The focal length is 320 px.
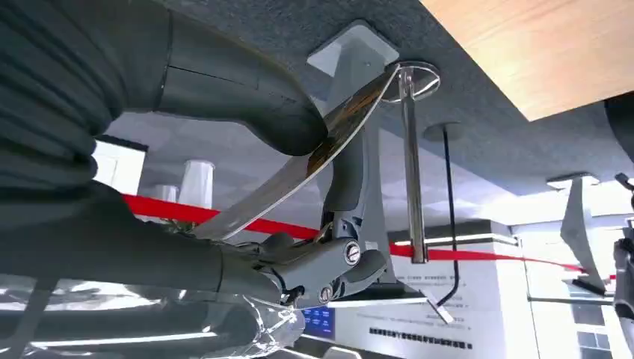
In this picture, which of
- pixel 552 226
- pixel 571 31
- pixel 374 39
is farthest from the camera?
pixel 552 226

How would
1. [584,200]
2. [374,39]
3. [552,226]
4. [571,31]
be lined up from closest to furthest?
[571,31] → [374,39] → [584,200] → [552,226]

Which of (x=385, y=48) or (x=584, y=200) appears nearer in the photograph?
(x=385, y=48)

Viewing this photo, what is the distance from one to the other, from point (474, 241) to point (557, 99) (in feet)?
15.689

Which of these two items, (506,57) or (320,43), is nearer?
(506,57)

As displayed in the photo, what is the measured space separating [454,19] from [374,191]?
912mm

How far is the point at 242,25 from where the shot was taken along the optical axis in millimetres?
1277

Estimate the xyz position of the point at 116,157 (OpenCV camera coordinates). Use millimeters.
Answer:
(-1409, -170, 2245)

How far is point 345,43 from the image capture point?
4.351ft

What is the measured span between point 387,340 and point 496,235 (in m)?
2.231

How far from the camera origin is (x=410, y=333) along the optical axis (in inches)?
185.07

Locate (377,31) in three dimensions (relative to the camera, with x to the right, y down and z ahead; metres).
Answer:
(0.243, -0.610, 1.303)

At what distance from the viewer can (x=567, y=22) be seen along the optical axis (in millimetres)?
302

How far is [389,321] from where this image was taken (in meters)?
4.924

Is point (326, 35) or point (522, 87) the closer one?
point (522, 87)

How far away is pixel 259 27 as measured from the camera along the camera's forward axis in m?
1.287

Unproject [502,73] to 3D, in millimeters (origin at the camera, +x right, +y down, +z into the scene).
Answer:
(215, -126, 374)

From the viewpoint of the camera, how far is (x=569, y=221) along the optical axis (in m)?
2.749

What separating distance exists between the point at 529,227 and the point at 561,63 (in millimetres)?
5360

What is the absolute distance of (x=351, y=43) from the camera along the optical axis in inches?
52.11

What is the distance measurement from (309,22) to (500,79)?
3.425ft

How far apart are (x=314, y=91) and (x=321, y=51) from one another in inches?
13.46

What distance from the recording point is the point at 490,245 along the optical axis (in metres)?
4.536
